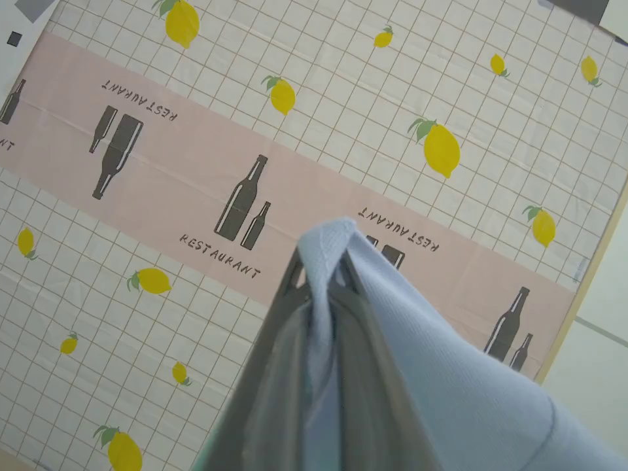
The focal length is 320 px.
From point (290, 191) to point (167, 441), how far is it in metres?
0.576

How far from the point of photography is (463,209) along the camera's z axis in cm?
66.9

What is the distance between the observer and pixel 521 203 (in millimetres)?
672

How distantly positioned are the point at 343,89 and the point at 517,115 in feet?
1.233

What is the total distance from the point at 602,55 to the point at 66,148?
3.835 ft

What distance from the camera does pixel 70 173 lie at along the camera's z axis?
0.636m

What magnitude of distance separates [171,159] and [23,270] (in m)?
0.389

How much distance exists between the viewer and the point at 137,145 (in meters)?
0.640

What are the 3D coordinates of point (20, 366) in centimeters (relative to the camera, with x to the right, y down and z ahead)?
(-61.7, 27.8, 64.4)

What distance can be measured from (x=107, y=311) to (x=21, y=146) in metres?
0.392

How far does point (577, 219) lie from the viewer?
2.218 ft

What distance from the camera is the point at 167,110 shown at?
0.642 m

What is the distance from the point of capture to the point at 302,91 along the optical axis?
653 mm

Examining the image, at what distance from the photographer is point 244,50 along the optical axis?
2.121 feet

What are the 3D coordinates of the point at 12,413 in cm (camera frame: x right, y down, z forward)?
(-64.2, 38.2, 64.6)

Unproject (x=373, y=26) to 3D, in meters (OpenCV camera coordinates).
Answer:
(0.125, -0.442, 0.655)

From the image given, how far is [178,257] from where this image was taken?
0.648 m

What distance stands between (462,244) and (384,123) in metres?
0.299
